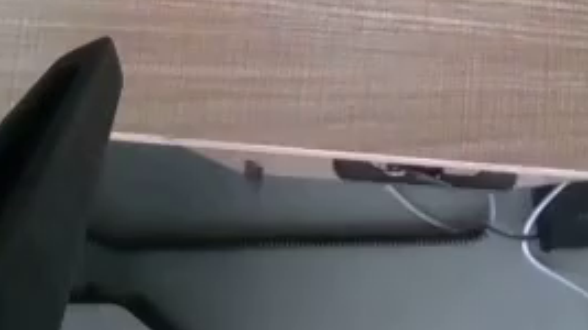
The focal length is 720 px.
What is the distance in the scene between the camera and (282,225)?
100.9cm

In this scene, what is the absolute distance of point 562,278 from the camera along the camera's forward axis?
103.1cm

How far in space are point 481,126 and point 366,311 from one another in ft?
2.368

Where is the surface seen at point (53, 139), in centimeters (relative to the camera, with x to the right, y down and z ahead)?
(-3.3, -0.4, 10.2)

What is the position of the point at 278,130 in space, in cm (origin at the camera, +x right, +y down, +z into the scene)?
(-0.6, -1.6, 32.3)

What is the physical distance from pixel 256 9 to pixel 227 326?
0.739 metres

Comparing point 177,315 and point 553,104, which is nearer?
point 553,104

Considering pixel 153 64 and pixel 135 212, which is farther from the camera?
pixel 135 212

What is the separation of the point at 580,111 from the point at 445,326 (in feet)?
2.428

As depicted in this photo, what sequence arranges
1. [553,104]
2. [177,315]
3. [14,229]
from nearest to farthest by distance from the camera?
[14,229] < [553,104] < [177,315]

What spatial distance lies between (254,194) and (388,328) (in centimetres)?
26.3

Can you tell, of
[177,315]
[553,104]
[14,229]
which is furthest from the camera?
[177,315]

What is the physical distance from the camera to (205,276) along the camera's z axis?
1.006 metres

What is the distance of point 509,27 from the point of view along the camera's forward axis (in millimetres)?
325

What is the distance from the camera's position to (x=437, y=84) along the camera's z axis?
12.75 inches

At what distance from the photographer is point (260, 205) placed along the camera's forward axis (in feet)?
3.319

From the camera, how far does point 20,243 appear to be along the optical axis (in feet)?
0.300

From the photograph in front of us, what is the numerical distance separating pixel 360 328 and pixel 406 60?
0.738 meters

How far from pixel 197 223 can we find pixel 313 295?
18.9cm

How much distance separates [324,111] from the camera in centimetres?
32.4

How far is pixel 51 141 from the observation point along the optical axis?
0.102m

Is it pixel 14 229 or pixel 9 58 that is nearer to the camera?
pixel 14 229

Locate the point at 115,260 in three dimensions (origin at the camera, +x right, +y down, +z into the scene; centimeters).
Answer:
(-23.9, 12.7, 100.5)
